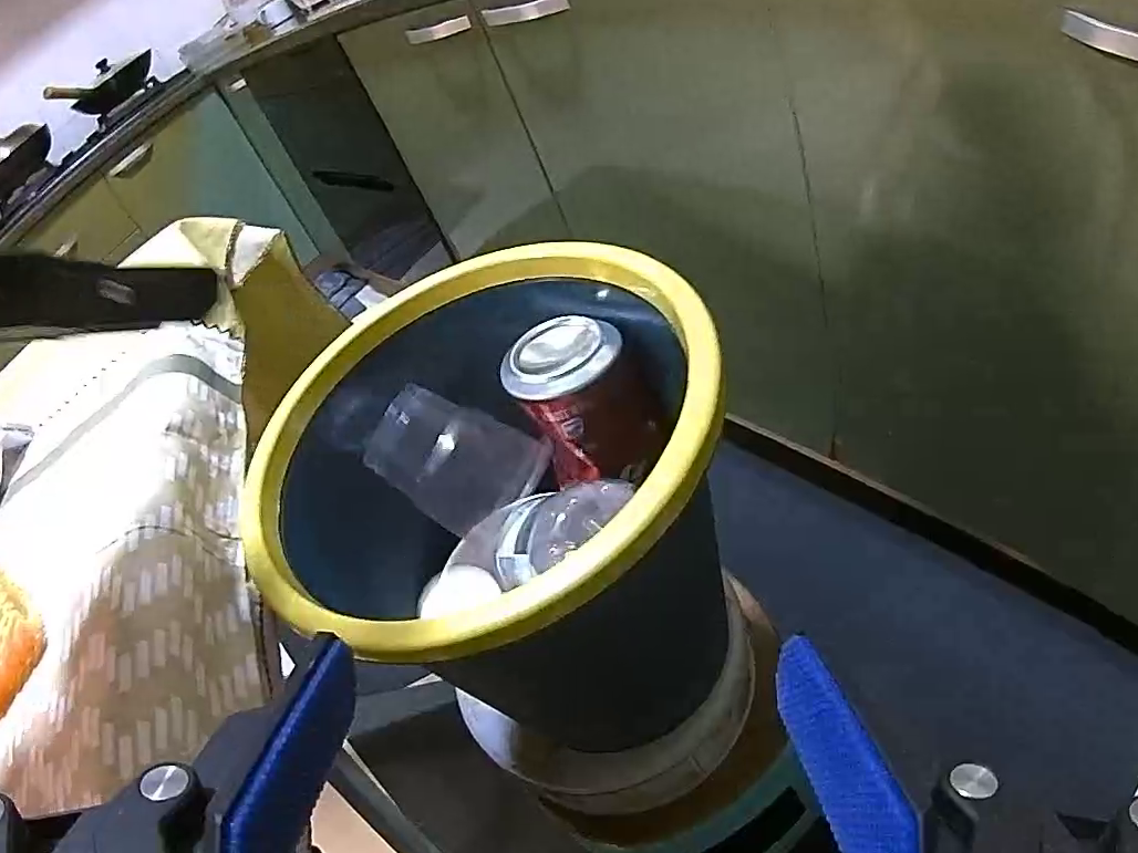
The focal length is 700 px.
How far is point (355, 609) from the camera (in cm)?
32.6
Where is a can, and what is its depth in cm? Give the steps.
Location: (567, 370)
Endpoints: (541, 428), (641, 374)
Apparent size = √((641 - 541)² + (428 - 374)²) = 114 px
Physical size ≈ 5.7 cm
Distance = focal length · physical size / apparent size = 700 · 5.7 / 114 = 35.0 cm
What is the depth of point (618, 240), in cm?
88.3
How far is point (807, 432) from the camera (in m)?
0.903
